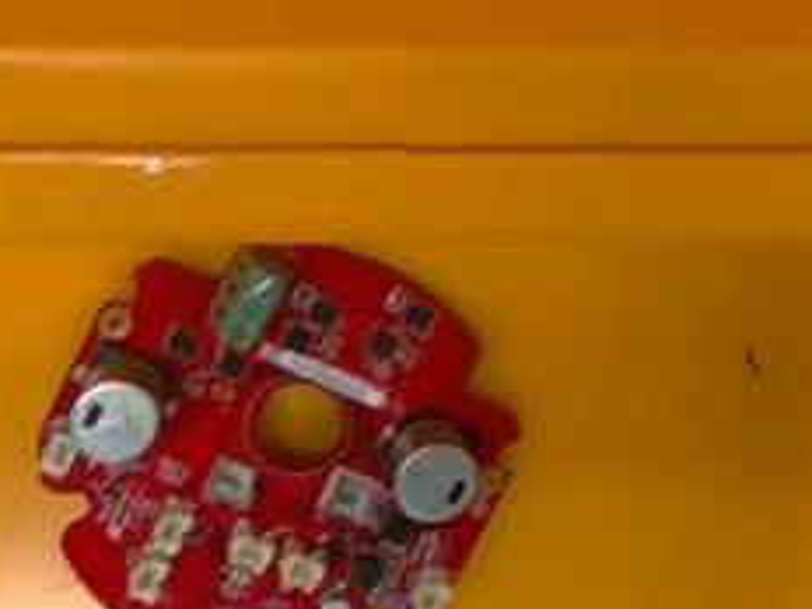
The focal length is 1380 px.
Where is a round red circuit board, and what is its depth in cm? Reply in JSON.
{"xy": [187, 516], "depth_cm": 27.4}
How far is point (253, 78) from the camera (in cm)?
20.1
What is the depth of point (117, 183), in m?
0.203
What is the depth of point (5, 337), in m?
0.275
